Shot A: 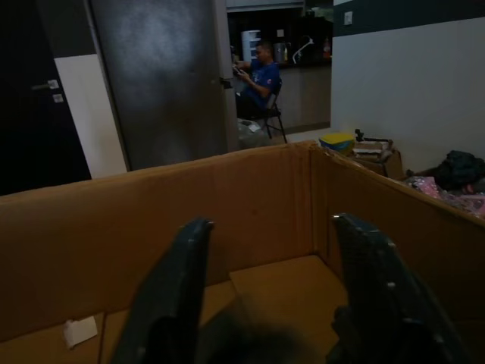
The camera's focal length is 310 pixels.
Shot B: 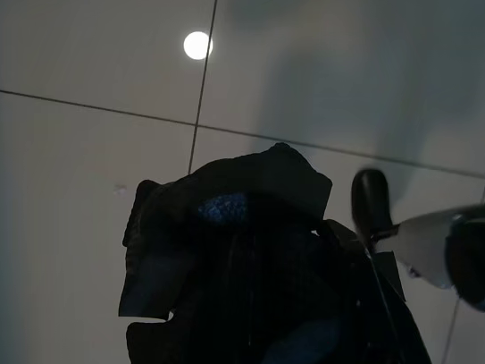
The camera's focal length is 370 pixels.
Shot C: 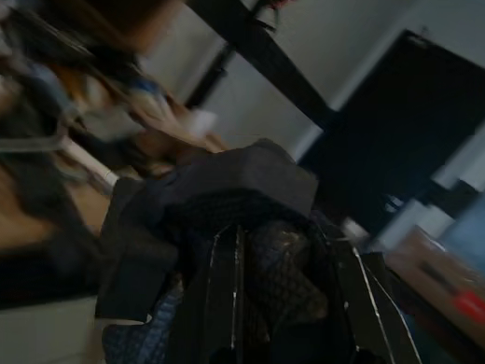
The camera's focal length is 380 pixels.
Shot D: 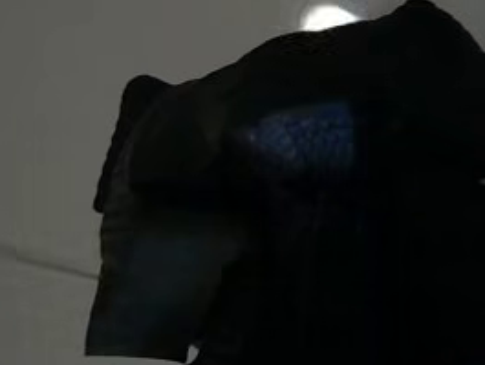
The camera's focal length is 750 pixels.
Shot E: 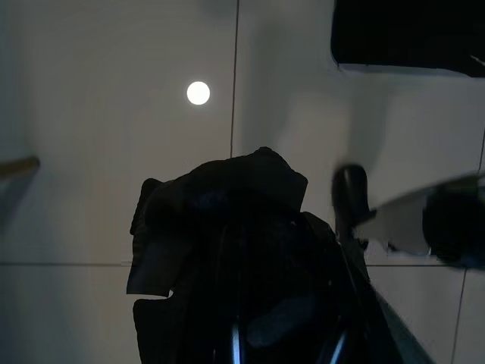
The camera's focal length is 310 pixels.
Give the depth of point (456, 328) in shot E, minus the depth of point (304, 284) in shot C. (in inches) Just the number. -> 27.3
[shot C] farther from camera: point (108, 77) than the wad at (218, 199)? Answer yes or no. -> yes
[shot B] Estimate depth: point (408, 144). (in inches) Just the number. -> 27.0
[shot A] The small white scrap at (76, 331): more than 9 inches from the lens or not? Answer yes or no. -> yes
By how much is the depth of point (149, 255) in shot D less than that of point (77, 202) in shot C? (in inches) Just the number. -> 10.9
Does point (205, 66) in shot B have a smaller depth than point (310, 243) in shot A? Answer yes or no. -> no
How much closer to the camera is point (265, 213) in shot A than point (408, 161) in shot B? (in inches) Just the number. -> 6.3
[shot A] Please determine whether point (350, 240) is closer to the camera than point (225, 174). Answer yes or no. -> yes
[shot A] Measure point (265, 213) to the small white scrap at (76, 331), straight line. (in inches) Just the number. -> 13.7
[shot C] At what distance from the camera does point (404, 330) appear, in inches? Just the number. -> 2.9
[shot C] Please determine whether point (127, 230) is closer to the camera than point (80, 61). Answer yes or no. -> yes
